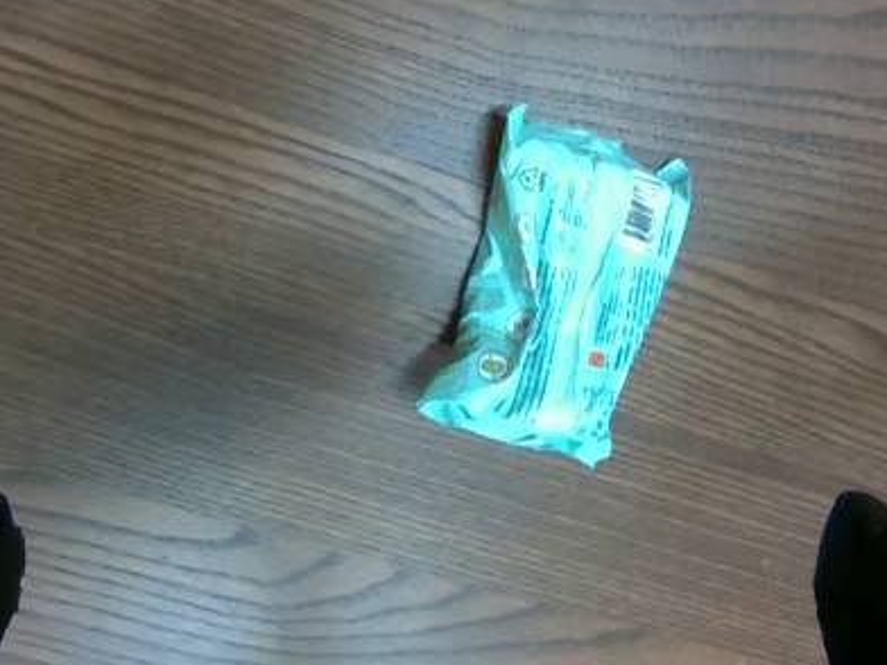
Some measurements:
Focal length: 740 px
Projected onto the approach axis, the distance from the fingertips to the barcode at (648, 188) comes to 7.5 inches.
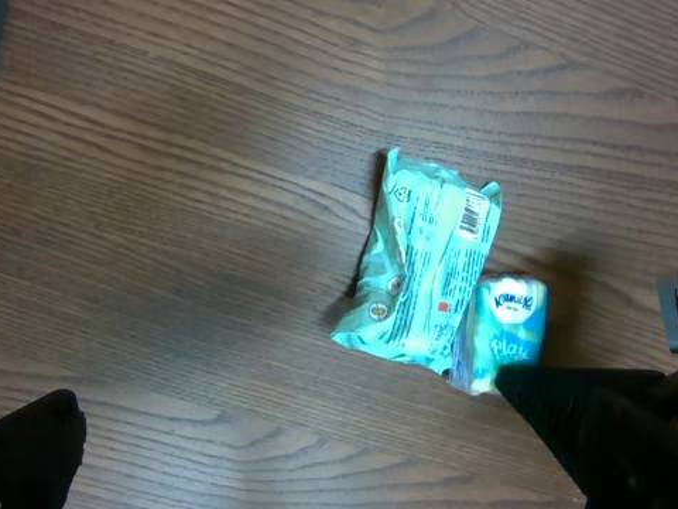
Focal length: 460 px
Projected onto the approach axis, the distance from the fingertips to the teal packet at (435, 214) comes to 7.2 inches.
